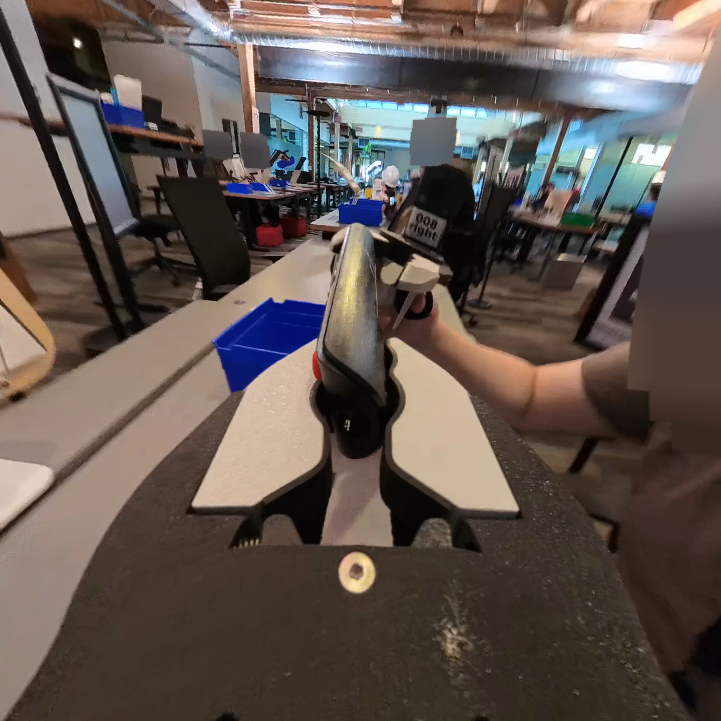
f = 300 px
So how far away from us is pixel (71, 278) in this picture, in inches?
~110.6 in
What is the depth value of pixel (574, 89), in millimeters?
~4709 mm
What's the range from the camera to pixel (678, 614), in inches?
~10.3 in
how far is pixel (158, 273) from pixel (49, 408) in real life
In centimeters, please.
~322.9 cm
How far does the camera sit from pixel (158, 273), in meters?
~3.075 m
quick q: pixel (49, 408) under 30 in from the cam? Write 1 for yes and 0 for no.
1
